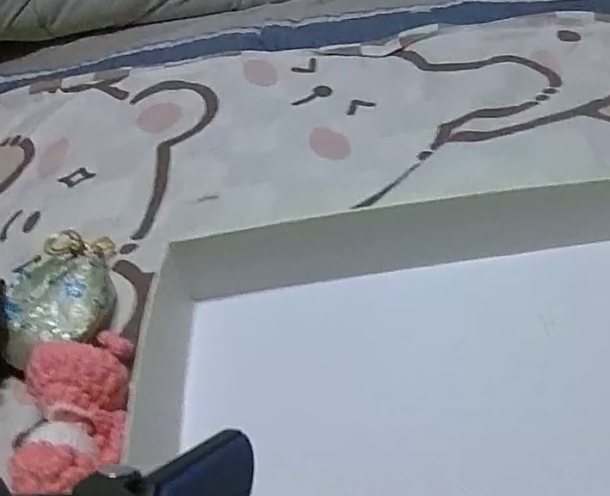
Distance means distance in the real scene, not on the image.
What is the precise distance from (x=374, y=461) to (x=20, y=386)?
0.233m

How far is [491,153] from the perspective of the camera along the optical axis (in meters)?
0.459

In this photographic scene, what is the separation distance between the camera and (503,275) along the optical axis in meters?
0.375

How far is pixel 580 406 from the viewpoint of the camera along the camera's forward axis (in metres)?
0.301

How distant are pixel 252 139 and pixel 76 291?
0.207 meters

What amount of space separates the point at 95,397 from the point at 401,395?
0.167 m

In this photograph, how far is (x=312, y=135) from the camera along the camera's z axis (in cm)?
51.9

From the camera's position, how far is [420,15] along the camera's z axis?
0.648 metres

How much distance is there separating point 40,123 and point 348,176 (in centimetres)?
33.0

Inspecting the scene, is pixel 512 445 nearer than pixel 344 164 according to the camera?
Yes

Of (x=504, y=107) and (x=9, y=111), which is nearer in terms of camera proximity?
(x=504, y=107)

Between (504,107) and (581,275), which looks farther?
(504,107)

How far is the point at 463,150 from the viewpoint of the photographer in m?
0.468

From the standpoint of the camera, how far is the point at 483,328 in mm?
351

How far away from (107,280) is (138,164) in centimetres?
14.8

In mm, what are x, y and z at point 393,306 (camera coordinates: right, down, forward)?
(52, 34, 376)

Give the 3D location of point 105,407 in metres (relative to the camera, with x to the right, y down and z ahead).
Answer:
(-0.113, 0.084, 0.335)

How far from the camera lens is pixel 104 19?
76.8 cm

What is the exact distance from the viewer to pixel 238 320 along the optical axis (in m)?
0.391

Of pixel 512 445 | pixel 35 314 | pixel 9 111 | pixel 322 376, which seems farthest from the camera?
pixel 9 111

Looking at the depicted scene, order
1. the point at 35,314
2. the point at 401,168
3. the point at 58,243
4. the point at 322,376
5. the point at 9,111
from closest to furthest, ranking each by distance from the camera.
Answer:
1. the point at 322,376
2. the point at 35,314
3. the point at 58,243
4. the point at 401,168
5. the point at 9,111

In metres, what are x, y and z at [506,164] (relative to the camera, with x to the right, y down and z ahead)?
(0.145, -0.061, 0.447)

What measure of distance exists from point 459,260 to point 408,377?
9.1cm
